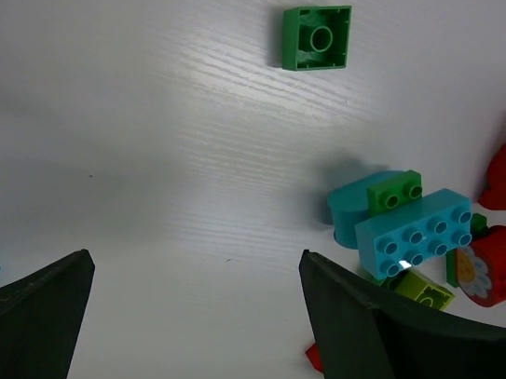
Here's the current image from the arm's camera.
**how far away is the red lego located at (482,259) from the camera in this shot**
approx. 27.8 centimetres

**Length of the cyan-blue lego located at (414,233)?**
approx. 6.8 centimetres

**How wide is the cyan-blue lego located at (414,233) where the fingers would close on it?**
approx. 3.4 centimetres

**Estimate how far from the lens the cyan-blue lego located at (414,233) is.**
approx. 20.4 centimetres

